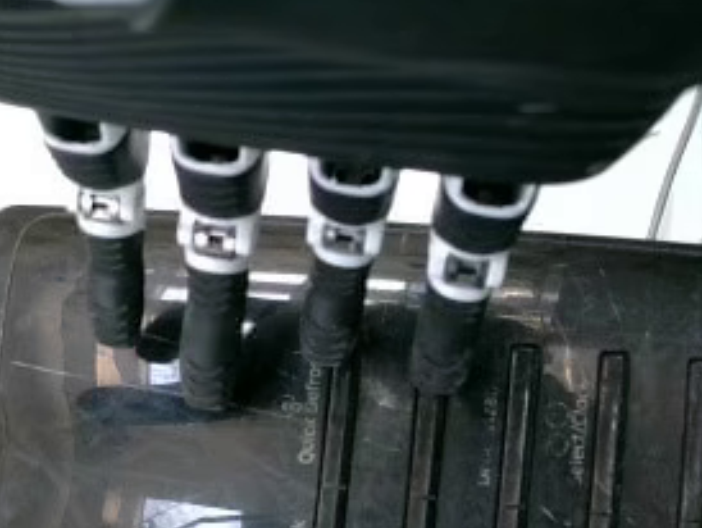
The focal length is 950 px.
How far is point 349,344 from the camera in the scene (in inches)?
7.24

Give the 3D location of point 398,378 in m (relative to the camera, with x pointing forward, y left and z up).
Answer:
(0.190, -0.010, -0.023)

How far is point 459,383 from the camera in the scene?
185mm

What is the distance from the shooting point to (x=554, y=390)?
186mm

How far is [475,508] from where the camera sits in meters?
0.18

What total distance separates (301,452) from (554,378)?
0.173ft

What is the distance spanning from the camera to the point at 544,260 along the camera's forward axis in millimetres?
194

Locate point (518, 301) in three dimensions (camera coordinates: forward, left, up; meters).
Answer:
(0.192, -0.034, -0.007)

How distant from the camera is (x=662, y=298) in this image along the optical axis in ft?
0.62

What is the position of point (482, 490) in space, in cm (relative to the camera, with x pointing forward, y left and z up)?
(18.3, -2.6, -4.4)

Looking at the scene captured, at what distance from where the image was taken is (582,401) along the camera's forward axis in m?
0.19

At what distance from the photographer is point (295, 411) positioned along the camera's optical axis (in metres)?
0.19

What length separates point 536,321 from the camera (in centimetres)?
19.0
